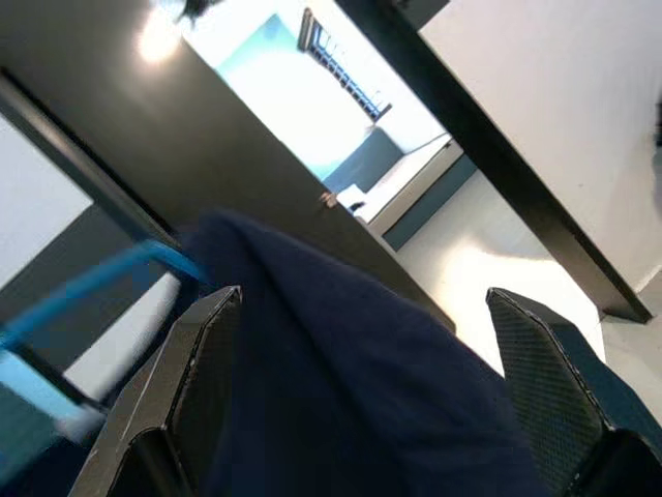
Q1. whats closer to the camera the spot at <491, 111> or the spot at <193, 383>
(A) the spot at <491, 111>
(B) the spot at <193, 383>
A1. (B)

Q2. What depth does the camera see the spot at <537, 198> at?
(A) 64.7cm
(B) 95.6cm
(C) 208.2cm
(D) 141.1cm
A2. (B)

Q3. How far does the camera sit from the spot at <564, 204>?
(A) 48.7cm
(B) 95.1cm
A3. (B)

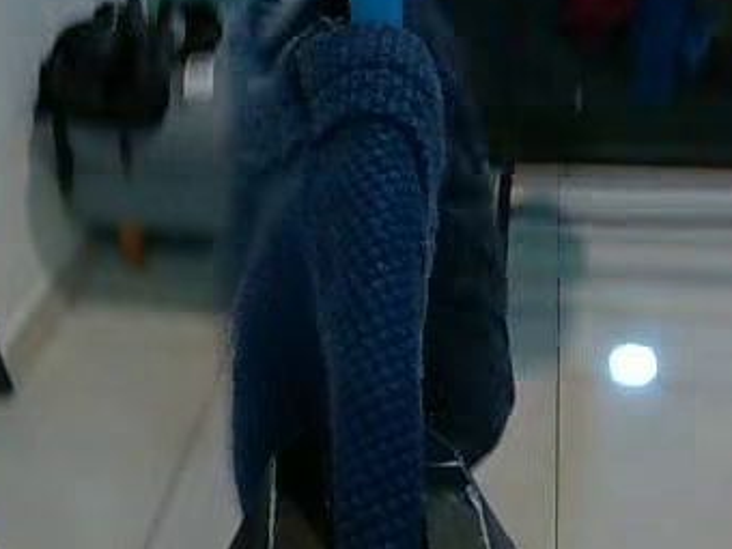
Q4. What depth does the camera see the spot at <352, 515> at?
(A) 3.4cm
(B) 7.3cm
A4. (B)

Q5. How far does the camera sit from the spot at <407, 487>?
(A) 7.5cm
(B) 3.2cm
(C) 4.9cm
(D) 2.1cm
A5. (A)

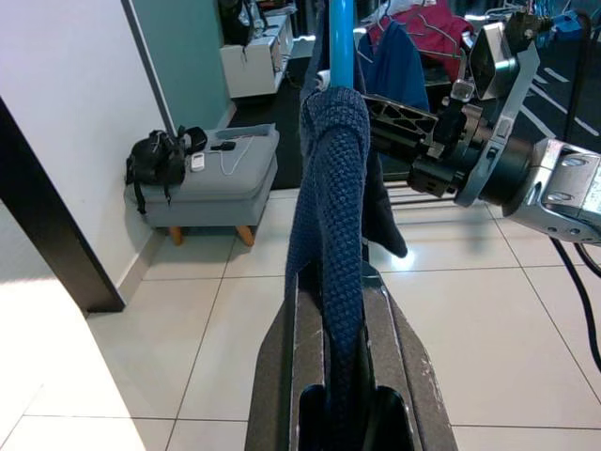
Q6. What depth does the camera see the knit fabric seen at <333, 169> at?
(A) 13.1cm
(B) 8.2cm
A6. (B)

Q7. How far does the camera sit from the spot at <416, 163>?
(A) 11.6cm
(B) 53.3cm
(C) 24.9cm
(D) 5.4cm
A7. (C)

